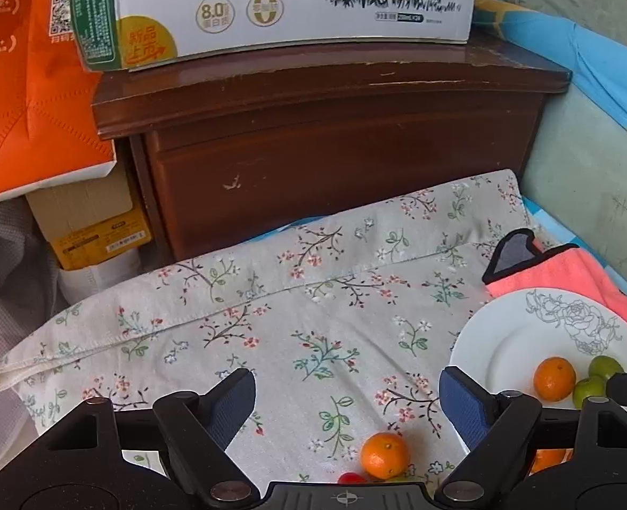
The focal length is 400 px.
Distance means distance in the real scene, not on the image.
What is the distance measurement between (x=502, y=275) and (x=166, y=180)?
0.30 m

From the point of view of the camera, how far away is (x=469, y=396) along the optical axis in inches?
4.29

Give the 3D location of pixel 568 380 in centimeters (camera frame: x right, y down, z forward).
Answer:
(17.9, 8.7, 22.9)

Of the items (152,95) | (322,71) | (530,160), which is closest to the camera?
(152,95)

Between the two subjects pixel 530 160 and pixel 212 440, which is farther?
pixel 530 160

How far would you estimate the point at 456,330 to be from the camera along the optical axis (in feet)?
1.00

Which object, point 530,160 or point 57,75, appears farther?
point 530,160

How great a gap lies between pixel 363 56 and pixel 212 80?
12.4 centimetres

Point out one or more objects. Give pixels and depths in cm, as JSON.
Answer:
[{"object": "white plate", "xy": [497, 342], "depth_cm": 28.0}, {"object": "floral cloth", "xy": [294, 316], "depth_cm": 32.0}]

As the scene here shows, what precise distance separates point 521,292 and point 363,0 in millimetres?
295

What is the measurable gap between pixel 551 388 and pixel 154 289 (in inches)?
12.36

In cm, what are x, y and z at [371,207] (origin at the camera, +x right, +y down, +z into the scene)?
(5.3, -4.5, 36.8)

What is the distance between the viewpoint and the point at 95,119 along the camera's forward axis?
234 mm

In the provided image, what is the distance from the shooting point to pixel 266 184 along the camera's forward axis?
1.110 ft

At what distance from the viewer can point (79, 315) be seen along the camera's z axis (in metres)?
0.29

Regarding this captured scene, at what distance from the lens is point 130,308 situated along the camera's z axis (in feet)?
0.99

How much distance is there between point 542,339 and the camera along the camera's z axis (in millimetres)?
281

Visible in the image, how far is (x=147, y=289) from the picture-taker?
30.8 centimetres
